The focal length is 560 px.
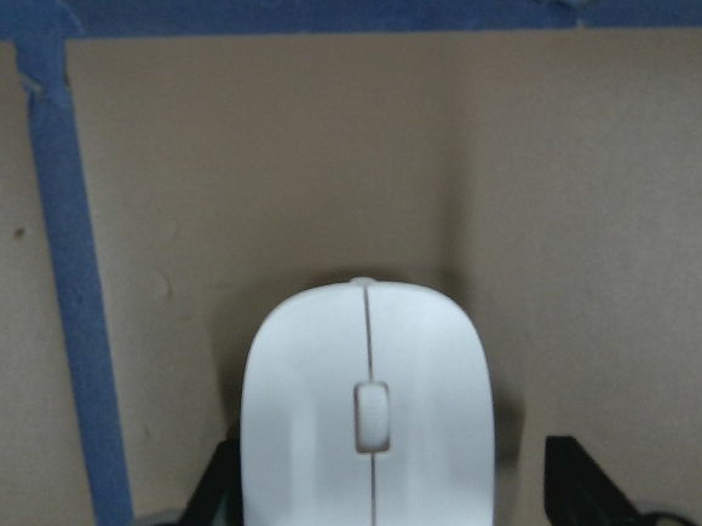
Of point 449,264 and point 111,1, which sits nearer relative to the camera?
point 111,1

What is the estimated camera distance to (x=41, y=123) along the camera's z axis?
0.123 metres

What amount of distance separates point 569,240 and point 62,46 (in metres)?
0.126

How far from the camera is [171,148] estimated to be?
0.415 ft

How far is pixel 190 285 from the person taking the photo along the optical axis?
0.136 metres

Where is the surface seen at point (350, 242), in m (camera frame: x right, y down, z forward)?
(0.000, -0.005, 0.136)

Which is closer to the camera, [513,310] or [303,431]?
[303,431]

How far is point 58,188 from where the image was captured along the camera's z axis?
12.7 cm

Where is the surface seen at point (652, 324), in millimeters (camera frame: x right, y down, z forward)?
(81, 17, 152)

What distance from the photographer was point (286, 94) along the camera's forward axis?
4.95 inches

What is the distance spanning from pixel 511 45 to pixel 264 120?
5.9cm

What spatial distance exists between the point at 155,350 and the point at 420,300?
0.218 feet

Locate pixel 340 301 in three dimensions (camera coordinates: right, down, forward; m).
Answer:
(-0.002, 0.009, 0.125)

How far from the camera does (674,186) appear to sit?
142 mm

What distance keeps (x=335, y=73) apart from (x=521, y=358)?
8.7 centimetres

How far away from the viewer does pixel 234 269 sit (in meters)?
0.135

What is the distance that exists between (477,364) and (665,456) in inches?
3.13

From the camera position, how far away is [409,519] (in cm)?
12.7

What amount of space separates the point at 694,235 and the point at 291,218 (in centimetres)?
10.5

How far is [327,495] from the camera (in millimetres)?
125
